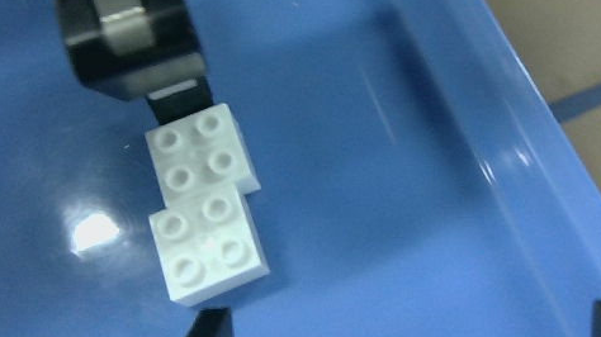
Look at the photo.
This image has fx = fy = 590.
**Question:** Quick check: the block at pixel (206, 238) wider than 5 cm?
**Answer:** no

